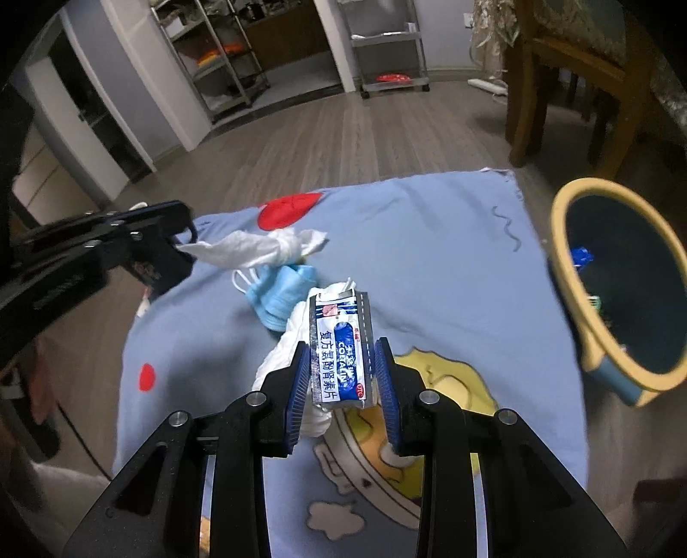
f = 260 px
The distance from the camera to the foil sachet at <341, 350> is 0.120 meters.
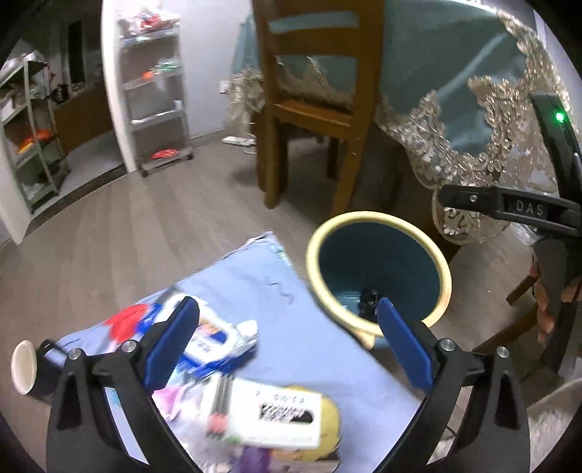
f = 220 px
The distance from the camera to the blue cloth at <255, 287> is 0.328 meters.
